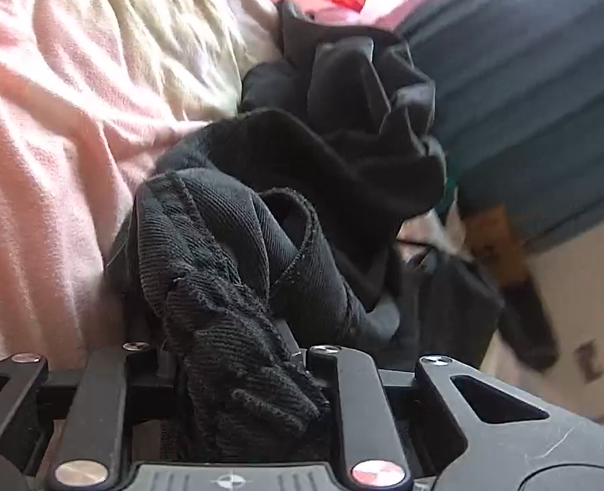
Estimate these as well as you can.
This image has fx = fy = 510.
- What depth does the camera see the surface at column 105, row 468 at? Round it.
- Approx. 6 cm
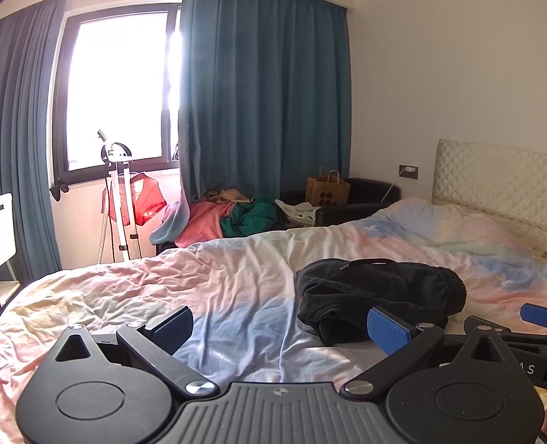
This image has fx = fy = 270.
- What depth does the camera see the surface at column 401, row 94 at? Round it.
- Approx. 162 cm
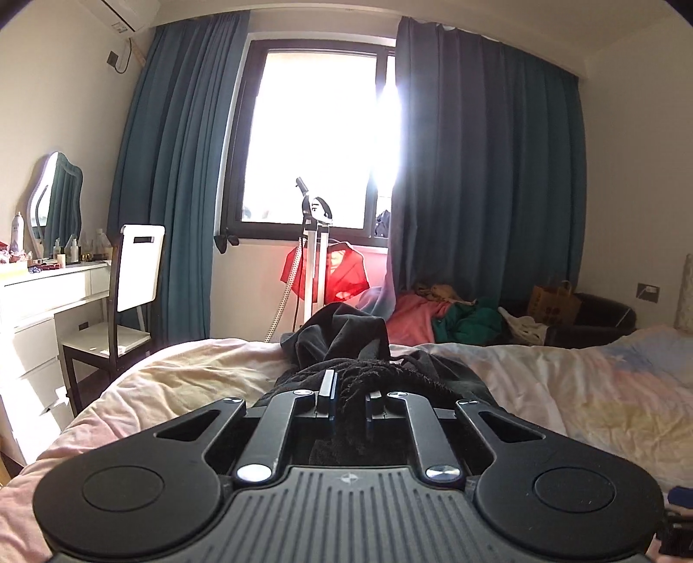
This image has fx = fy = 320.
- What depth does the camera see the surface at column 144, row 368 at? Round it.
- Approx. 54 cm
